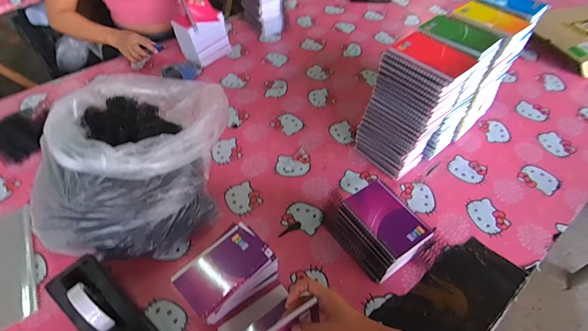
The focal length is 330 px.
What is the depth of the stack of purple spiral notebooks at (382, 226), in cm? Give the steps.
Opposite edges: (344, 199), (408, 262)
Real size ≈ 16.3 cm
Size in the image = sqrt((408 - 344)^2 + (262 - 199)^2) = 90 px
Distance from the camera = focal length * real size / size in the image = 330 * 16.3 / 90 = 59.8 cm
